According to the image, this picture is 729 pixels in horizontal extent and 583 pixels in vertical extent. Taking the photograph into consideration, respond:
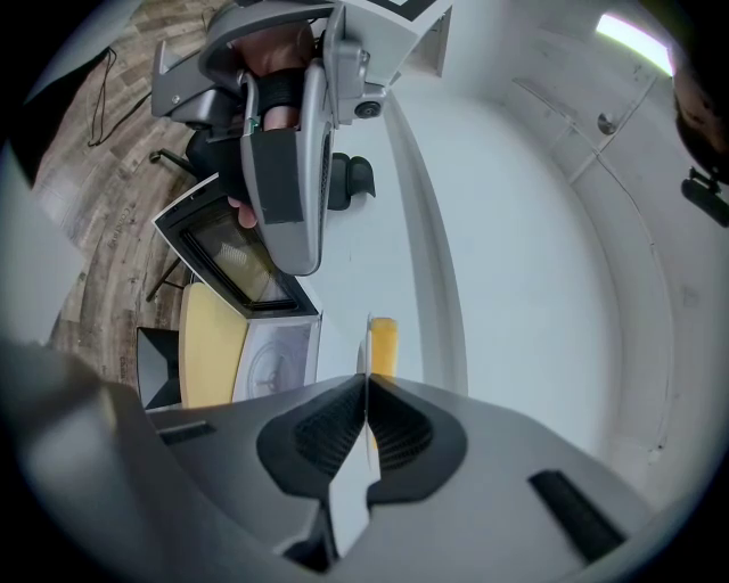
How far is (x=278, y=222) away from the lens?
2.79 inches

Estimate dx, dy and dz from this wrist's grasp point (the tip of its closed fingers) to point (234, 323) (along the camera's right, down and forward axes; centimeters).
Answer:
(-36.7, 3.8, 30.0)

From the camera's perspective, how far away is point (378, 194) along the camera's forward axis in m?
1.068

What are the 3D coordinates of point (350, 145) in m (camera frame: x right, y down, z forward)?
(-0.154, -1.285, 1.238)

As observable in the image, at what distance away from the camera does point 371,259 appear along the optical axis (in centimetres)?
95.8

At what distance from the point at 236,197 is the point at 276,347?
1.781 ft

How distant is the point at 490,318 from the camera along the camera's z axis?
68.4cm

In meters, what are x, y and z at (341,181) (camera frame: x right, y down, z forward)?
(-0.161, -0.666, 0.933)

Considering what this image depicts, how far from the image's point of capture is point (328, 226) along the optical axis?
3.399ft

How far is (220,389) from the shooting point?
0.322m

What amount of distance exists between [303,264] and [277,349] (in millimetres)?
551

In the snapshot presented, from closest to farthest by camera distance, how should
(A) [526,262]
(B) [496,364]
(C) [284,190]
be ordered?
(C) [284,190] < (B) [496,364] < (A) [526,262]

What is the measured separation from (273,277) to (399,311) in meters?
0.669

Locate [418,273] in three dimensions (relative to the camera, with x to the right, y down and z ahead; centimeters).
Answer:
(28.0, -9.7, 92.2)

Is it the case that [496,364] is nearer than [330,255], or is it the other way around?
[496,364]

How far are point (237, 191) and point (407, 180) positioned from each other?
1282 mm

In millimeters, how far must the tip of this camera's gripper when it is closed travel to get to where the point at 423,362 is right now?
823

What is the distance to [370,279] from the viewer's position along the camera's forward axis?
3.054 feet

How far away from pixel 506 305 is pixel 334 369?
0.808 metres

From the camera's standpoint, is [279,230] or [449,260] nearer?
[279,230]

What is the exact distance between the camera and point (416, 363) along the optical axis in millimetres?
814

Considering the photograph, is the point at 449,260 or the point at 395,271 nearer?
the point at 449,260

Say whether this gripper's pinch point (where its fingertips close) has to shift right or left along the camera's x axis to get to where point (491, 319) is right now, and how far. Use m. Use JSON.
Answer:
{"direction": "right", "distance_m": 0.572}

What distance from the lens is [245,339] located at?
1.411 ft

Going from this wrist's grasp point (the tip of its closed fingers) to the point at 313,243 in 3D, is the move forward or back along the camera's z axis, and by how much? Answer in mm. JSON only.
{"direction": "back", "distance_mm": 24}

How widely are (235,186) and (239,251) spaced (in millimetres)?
242

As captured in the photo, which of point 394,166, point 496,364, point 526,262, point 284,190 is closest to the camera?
point 284,190
